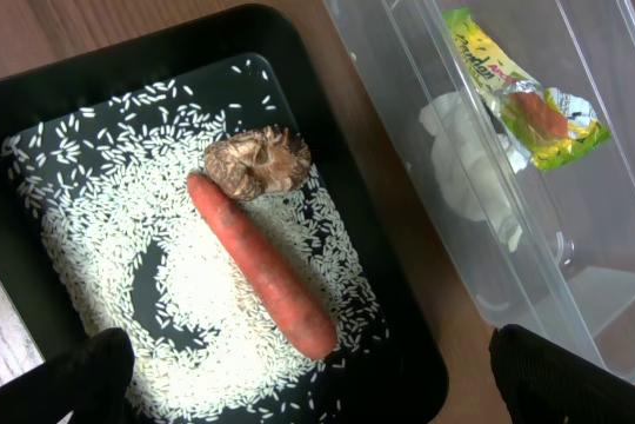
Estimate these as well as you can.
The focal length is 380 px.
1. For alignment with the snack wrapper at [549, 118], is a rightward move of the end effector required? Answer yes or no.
Yes.
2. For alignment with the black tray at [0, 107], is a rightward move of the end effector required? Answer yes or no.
No.
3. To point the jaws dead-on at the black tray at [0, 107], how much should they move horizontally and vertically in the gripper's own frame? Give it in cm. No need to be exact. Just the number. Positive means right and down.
-16, -4
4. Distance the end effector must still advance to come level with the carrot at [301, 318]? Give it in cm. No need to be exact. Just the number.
10
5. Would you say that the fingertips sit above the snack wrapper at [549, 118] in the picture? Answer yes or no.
No.
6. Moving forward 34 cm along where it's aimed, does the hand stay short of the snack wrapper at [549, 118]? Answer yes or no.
No.
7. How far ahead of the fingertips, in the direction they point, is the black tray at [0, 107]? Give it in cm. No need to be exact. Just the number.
12
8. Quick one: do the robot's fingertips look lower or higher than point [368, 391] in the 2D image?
Higher.
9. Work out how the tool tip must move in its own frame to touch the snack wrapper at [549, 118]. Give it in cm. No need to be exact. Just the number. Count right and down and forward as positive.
14, -2, 16
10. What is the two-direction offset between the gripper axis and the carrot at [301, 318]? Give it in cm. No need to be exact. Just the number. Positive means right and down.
-1, 8
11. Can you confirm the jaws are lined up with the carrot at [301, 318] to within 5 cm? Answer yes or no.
No.
